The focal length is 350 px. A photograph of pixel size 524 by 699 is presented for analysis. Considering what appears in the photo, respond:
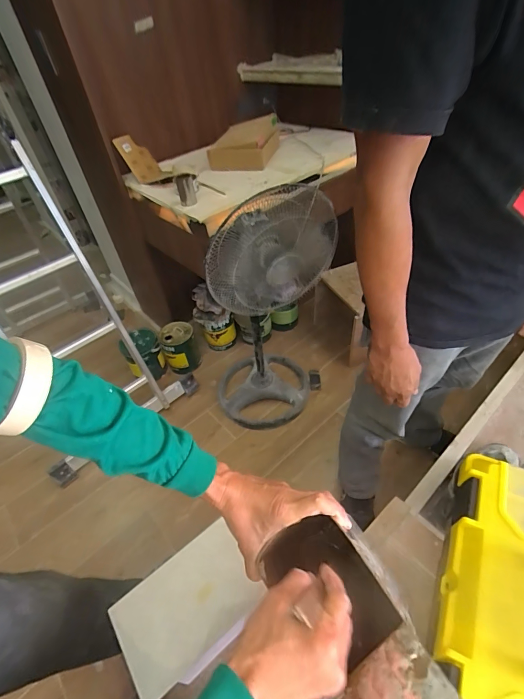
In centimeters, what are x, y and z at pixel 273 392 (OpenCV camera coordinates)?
(4.9, 18.2, 148.4)

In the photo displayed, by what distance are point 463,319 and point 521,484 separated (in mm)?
261

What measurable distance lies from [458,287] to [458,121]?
23.3 cm

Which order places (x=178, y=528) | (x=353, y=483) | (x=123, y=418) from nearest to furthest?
1. (x=123, y=418)
2. (x=353, y=483)
3. (x=178, y=528)

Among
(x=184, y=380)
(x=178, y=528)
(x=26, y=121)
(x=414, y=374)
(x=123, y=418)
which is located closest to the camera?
(x=123, y=418)

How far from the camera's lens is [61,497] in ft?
4.410

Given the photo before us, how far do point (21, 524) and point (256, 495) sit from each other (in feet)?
4.278

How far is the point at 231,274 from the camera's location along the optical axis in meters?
0.940

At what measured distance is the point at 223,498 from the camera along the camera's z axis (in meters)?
0.410

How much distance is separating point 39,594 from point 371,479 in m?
0.932

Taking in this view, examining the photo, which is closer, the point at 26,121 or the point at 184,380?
the point at 184,380

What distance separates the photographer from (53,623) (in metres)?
0.653

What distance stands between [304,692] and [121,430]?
0.276 m

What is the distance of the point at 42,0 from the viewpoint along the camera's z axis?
3.250 feet

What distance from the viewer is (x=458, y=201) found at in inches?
19.26

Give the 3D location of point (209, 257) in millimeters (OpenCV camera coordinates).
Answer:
(-139, -243, 935)

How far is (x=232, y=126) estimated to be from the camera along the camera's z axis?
4.370 ft

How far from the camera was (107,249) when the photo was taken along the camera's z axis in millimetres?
2233

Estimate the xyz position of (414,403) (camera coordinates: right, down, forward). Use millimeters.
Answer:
(324, 115, 750)

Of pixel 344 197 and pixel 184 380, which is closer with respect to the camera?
pixel 344 197

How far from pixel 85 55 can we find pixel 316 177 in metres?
0.809

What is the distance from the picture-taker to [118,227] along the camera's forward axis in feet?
5.505

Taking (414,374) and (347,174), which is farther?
(347,174)
